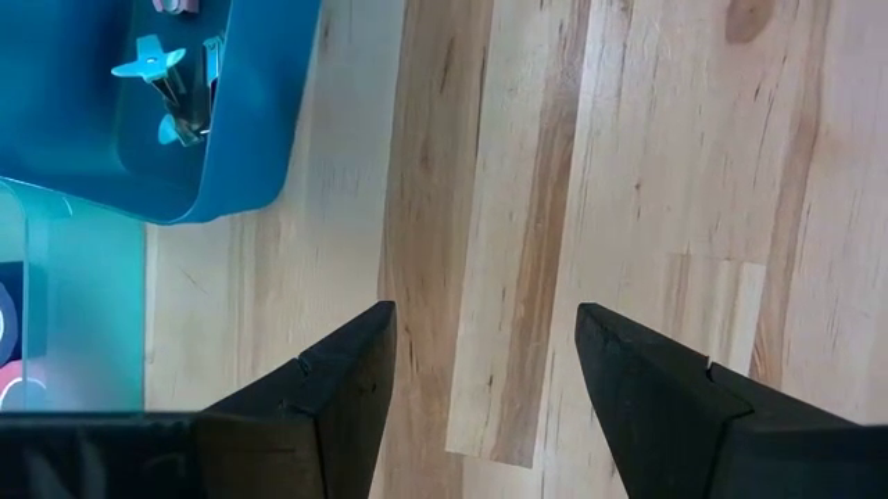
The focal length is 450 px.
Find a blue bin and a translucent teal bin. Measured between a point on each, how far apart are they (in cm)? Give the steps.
Blue bin: pixel (81, 151), depth ≈ 24.1 cm
Translucent teal bin: pixel (75, 243), depth ≈ 21.3 cm
Difference in the image plane ≈ 5.4 cm
Depth difference = 24.1 - 21.3 = 2.8 cm
Distance = √(difference in the image plane² + depth difference²) = √(5.4² + 2.8²) = 6.1 cm
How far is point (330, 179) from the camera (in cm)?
23.4
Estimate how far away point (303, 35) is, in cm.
22.3
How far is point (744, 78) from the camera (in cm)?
19.3
